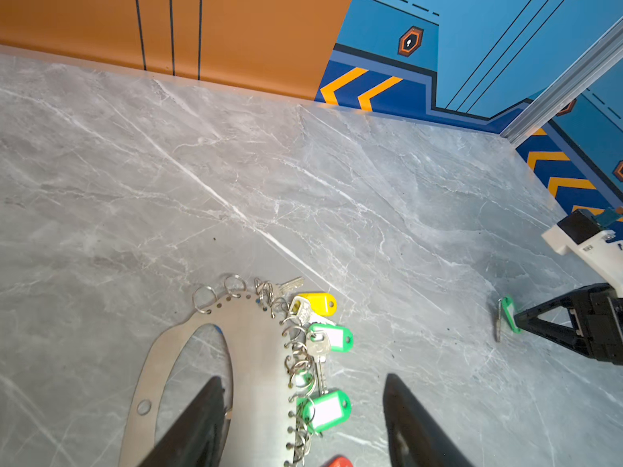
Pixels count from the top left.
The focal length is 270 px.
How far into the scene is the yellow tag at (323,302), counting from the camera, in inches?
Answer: ~11.1in
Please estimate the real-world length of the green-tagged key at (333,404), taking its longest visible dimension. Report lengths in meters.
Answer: ~0.046m
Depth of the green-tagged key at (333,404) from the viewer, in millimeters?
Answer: ~236mm
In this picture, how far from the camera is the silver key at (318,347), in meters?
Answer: ~0.258m
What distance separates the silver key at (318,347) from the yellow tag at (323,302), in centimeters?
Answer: ~4.2cm
